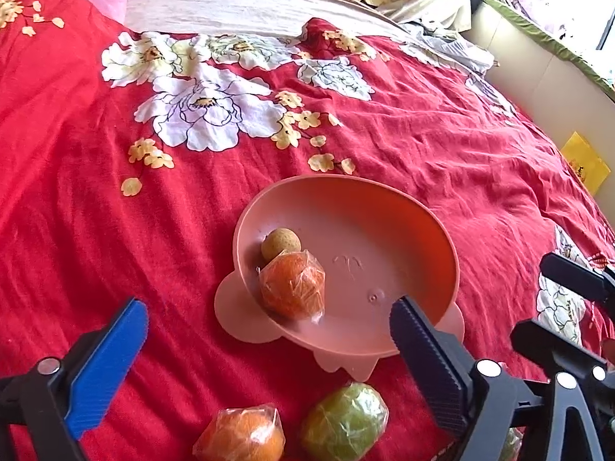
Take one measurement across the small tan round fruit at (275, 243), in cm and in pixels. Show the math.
Physical size ~ 2.5 cm
Edge pixels: (261, 248), (297, 236)
Size in pixels = sqrt((297 - 261)**2 + (248 - 236)**2) = 38 px
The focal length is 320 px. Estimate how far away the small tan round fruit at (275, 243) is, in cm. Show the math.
Depth = focal length * physical size / size in pixels = 320 * 2.5 / 38 = 21.1 cm
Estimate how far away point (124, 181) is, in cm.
23.0
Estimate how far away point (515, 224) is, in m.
0.258
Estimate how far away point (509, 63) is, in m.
1.245
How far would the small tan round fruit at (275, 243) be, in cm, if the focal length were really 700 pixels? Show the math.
Depth = focal length * physical size / size in pixels = 700 * 2.5 / 38 = 46.1 cm
